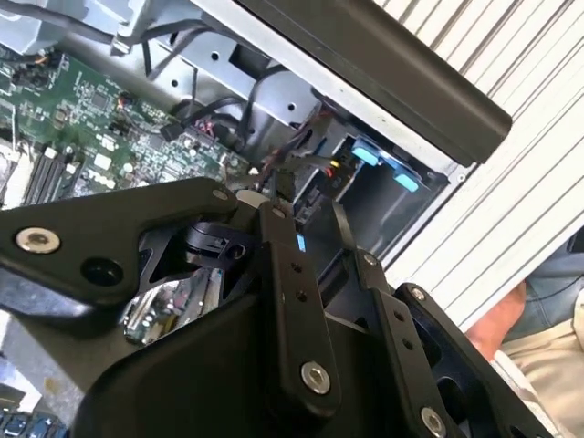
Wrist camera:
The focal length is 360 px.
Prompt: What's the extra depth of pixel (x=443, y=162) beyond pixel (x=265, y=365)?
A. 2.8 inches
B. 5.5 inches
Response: B

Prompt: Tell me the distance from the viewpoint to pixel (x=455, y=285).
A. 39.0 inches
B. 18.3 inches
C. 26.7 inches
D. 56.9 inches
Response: B

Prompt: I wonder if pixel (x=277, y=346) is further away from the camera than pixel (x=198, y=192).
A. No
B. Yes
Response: A

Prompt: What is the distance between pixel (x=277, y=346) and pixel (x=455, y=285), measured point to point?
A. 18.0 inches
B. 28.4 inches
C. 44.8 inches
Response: A

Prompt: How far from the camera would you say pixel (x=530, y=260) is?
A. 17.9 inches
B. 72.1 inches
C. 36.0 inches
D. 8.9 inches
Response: A

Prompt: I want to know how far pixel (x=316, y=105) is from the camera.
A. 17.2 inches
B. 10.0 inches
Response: B

